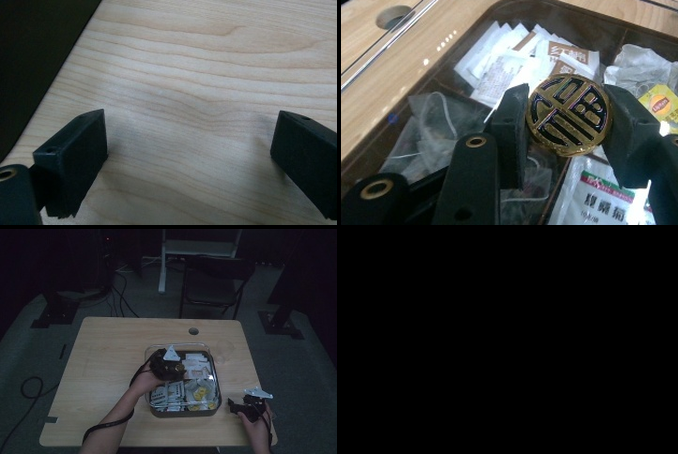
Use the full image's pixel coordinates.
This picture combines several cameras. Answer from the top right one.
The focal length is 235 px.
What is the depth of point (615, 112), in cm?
8.8
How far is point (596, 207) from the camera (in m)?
0.146
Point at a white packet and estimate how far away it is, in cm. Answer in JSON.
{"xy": [604, 197], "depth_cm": 14.7}
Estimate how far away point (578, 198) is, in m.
0.152
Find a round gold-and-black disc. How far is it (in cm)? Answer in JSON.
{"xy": [569, 114], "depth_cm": 9.0}
